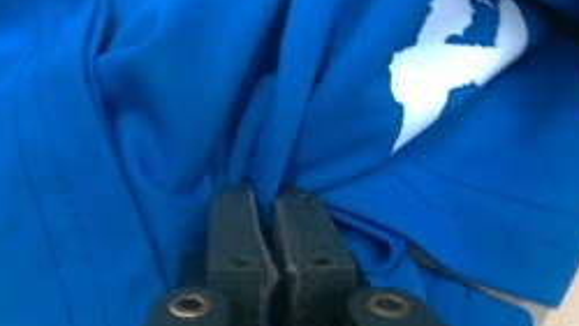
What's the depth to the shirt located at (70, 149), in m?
about 0.091 metres
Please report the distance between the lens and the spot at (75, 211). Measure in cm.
about 8.8 centimetres
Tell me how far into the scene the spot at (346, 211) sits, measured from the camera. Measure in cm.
about 10.7 centimetres
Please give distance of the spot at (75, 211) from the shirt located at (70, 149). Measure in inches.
about 0.5 inches
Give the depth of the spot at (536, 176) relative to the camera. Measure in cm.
about 12.3 centimetres
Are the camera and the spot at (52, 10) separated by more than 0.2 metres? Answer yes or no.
no
